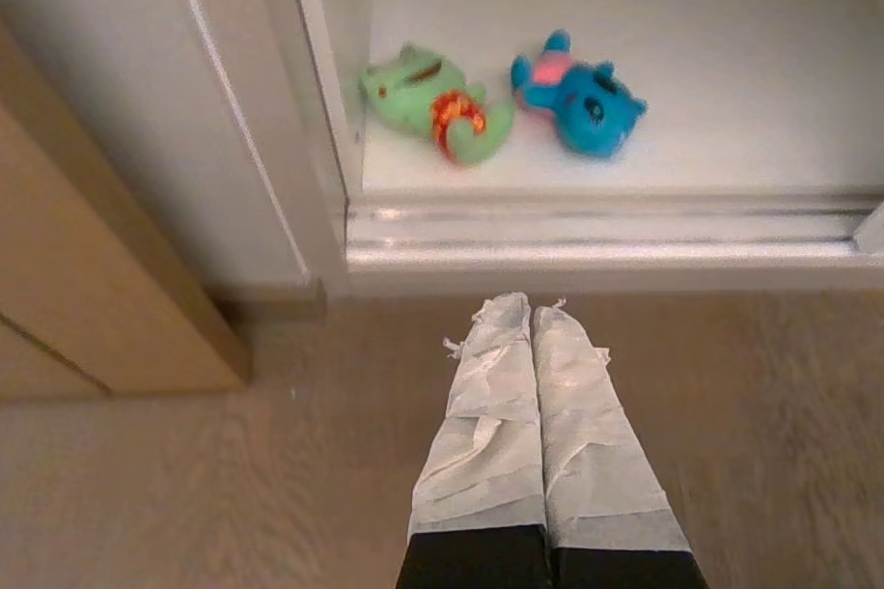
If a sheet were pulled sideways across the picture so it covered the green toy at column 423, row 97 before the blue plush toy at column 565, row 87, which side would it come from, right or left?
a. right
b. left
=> b
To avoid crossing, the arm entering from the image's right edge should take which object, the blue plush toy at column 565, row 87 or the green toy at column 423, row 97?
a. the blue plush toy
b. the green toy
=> a
